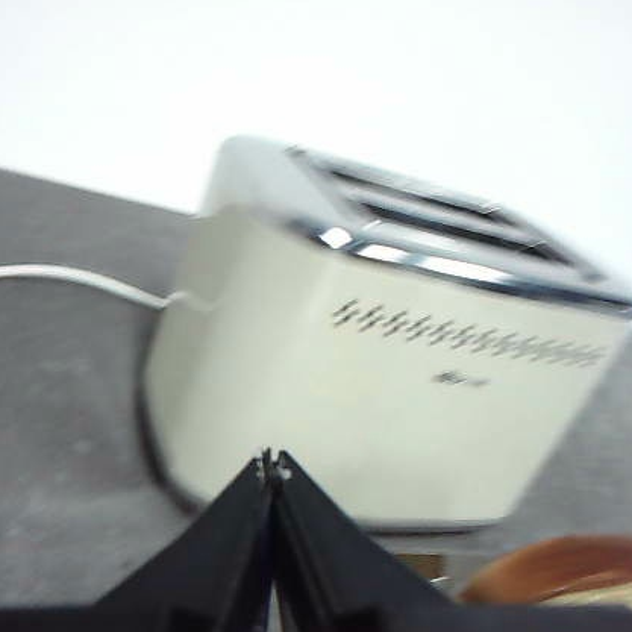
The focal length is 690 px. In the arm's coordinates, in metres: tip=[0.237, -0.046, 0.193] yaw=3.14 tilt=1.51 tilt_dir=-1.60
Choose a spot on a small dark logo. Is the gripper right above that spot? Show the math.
Small dark logo: pixel (455, 378)
Where the gripper would land: below the image
Gap right in the image ≈ 0.114 m
Gap up in the image ≈ 0.195 m
Image right, in the arm's axes = (cos(yaw), sin(yaw)) = (cos(3.14), sin(3.14)) = (-1.000, 0.002)
Image up, in the arm's axes = (-sin(yaw), cos(yaw)) = (-0.002, -1.000)
Move = gap right · image right + gap up · image up = 0.114 · (-1.000, 0.002) + 0.195 · (-0.002, -1.000) = (-0.114, -0.195) m
Goal = tip + move = (0.237, -0.046) + (-0.114, -0.195) = (0.123, -0.241) m
Distance to move = √((-0.114)² + (-0.195)²) = 0.226 m
Lined up (within 0.02 m)? 0.226 ≥ 0.02, so no
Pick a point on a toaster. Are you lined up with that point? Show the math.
Toaster: pixel (384, 382)
Where the gripper would land: below the image
Gap right in the image ≈ 0.077 m
Gap up in the image ≈ 0.184 m
Image right, in the arm's axes = (cos(yaw), sin(yaw)) = (cos(3.14), sin(3.14)) = (-1.000, 0.002)
Image up, in the arm's axes = (-sin(yaw), cos(yaw)) = (-0.002, -1.000)
Move = gap right · image right + gap up · image up = 0.077 · (-1.000, 0.002) + 0.184 · (-0.002, -1.000) = (-0.077, -0.184) m
Goal = tip + move = (0.237, -0.046) + (-0.077, -0.184) = (0.160, -0.230) m
Distance to move = √((-0.077)² + (-0.184)²) = 0.199 m
Lined up (within 0.02 m)? 0.199 ≥ 0.02, so no
